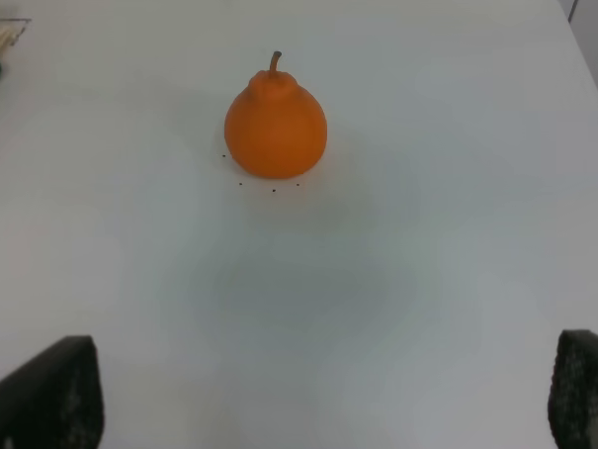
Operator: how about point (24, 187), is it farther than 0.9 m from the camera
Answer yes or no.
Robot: No.
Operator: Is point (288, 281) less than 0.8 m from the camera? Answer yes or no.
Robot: Yes.
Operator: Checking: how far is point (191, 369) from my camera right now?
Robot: 0.377 m.
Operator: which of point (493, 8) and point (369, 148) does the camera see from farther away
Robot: Point (493, 8).
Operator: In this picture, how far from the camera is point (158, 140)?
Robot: 0.513 m.
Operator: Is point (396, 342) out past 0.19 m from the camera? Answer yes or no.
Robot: Yes.
